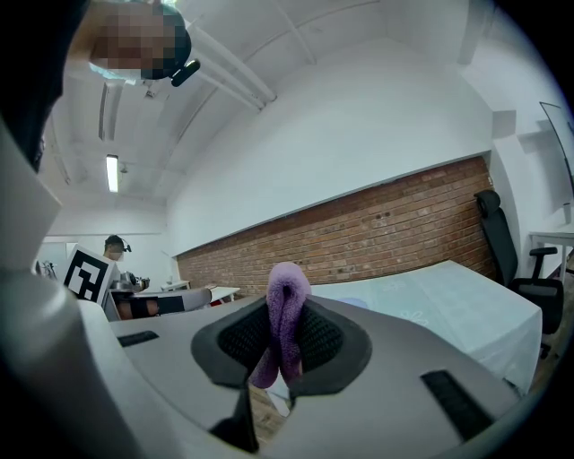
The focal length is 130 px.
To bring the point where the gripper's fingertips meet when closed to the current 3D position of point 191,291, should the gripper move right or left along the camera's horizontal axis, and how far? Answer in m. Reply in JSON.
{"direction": "left", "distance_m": 0.123}

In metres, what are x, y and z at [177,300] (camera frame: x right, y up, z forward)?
(-0.137, -0.092, 0.130)

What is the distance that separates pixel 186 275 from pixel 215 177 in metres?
2.357

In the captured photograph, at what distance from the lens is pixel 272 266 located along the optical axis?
1365 mm

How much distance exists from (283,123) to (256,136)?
35.6 centimetres

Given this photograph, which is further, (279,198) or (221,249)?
(221,249)

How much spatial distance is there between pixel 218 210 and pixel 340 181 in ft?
4.765

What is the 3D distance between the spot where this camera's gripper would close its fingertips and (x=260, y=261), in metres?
1.403

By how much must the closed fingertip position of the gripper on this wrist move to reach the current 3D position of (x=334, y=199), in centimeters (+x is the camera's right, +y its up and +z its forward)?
(36.5, 26.2, 87.4)

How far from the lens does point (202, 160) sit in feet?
6.289

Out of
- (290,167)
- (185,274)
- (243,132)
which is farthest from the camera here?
(185,274)

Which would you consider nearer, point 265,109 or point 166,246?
point 265,109

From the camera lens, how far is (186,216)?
2.191m

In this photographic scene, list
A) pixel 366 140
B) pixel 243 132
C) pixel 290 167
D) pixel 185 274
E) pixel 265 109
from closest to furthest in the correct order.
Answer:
pixel 366 140 < pixel 290 167 < pixel 265 109 < pixel 243 132 < pixel 185 274

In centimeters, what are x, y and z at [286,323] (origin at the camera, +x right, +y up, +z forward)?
(0.0, -6.9, 8.5)

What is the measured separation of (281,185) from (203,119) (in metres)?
1.638

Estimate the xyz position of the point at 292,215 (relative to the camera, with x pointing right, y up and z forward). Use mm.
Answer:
(58, 108, 1252)

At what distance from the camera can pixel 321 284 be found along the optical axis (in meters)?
1.057

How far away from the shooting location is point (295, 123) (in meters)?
1.068

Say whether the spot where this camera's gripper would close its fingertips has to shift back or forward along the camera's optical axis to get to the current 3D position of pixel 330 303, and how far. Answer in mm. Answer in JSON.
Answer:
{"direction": "back", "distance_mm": 21}

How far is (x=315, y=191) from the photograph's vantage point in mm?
998

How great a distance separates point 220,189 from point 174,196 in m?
2.069

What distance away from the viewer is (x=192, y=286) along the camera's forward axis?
2.433 m

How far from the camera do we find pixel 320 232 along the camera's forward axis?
1118 mm

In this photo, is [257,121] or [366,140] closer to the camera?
[366,140]

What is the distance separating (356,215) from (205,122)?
227.4 cm

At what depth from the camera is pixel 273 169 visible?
1.184m
